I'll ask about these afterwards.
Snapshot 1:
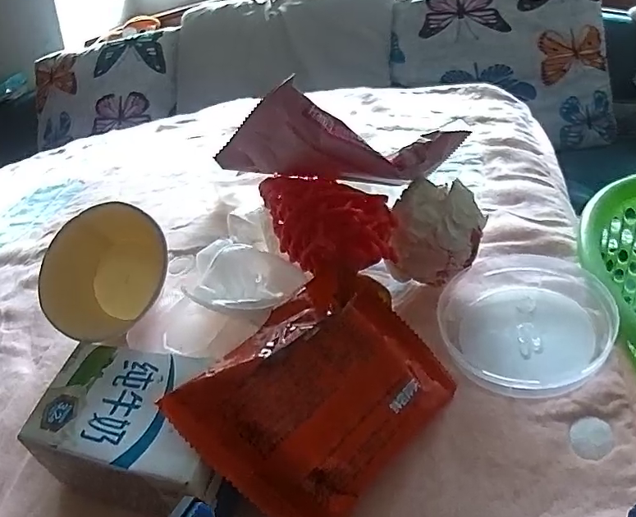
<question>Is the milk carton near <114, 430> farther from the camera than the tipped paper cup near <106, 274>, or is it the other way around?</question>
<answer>tipped paper cup</answer>
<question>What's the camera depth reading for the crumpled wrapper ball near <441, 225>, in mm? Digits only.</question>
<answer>261</answer>
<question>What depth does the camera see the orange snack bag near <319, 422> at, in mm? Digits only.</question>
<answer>186</answer>
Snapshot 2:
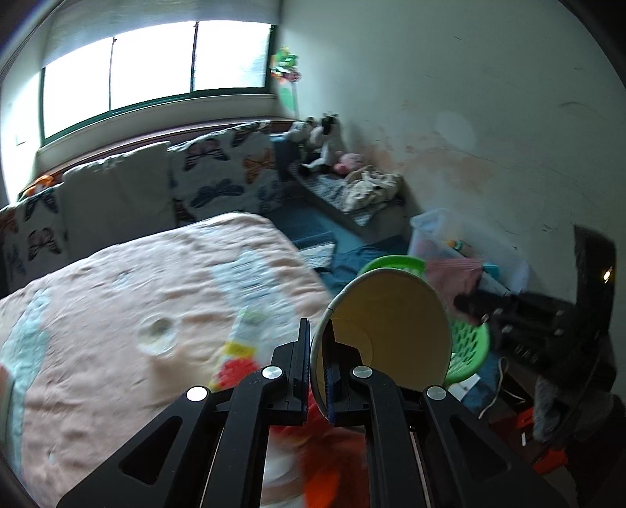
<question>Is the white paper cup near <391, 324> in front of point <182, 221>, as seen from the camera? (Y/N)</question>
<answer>Y</answer>
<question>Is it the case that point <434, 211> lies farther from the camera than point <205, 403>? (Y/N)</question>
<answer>Y</answer>
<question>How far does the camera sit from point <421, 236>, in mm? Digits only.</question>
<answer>724</answer>
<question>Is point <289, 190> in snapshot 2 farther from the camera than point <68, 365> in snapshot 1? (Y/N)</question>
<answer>Y</answer>
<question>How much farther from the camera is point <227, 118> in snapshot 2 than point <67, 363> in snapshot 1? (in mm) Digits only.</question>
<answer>1318</answer>
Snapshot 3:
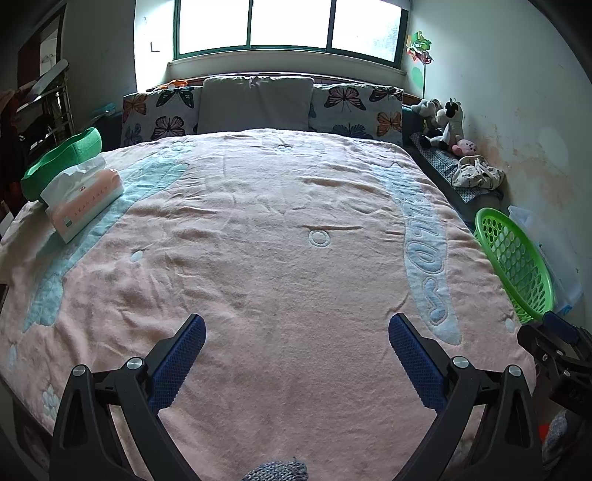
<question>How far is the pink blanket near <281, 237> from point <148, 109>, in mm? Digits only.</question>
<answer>1218</answer>
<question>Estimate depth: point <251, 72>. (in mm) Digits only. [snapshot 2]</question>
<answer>1520</answer>
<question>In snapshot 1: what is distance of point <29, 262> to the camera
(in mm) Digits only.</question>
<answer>449</answer>
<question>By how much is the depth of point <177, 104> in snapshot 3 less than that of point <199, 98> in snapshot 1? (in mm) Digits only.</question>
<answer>432</answer>
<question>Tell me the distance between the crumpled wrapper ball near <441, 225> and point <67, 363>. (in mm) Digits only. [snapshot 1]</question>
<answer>208</answer>
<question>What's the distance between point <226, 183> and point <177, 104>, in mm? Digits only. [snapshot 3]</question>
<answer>997</answer>
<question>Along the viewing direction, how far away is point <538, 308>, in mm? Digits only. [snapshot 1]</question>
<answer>261</answer>
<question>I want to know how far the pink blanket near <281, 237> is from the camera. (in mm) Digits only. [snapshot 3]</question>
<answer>268</answer>
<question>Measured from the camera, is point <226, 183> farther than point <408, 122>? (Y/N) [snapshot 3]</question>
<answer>N</answer>
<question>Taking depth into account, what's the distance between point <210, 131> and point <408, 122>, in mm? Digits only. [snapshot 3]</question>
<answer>1176</answer>
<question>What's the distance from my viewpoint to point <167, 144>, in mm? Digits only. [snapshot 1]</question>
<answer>628</answer>
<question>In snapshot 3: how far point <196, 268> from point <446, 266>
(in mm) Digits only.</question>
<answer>312</answer>
